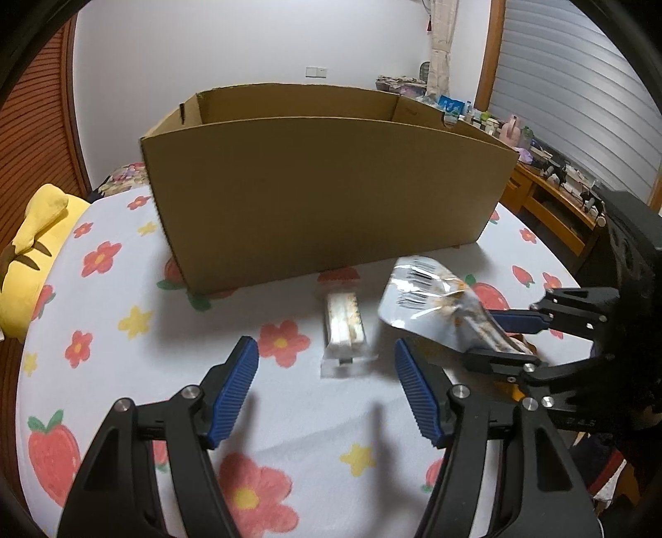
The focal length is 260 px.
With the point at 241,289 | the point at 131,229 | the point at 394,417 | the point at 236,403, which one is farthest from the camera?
the point at 131,229

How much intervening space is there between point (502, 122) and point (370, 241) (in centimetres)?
185.9

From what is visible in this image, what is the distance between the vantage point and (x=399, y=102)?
1.053 feet

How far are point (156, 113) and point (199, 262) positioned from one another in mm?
2014

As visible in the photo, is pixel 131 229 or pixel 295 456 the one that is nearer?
pixel 295 456

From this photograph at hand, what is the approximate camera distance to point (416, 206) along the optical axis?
0.184 meters

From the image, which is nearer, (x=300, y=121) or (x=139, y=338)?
(x=300, y=121)

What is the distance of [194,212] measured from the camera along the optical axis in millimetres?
126

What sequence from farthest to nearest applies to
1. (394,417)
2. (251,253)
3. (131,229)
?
1. (131,229)
2. (251,253)
3. (394,417)

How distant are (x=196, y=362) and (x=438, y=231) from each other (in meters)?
0.226

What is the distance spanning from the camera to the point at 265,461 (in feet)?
0.348

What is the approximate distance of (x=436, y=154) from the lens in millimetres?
151

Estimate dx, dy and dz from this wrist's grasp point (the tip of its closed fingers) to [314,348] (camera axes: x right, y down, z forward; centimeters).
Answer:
(-0.9, 1.3, 2.9)

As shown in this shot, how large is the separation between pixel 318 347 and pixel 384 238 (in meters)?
0.101

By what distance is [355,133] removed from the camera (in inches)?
4.84

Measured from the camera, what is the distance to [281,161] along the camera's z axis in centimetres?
12.3

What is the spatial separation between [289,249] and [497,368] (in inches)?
6.29

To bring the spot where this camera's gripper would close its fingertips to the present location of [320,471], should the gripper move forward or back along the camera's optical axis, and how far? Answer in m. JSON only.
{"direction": "back", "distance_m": 0.025}

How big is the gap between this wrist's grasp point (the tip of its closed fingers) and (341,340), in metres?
0.027

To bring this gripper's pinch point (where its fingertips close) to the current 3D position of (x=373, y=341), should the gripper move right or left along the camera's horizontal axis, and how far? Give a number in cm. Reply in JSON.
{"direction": "right", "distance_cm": 3.0}

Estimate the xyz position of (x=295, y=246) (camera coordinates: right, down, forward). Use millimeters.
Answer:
(-23, -19, 174)

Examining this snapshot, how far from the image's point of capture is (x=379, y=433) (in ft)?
0.409

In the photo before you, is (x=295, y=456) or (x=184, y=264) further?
(x=184, y=264)

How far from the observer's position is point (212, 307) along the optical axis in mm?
171

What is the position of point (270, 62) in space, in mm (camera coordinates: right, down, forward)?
(-435, -1572, 1354)

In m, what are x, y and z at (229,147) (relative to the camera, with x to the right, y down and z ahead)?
(-0.049, -0.062, 0.106)

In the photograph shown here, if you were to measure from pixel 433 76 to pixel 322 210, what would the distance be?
7.072 feet
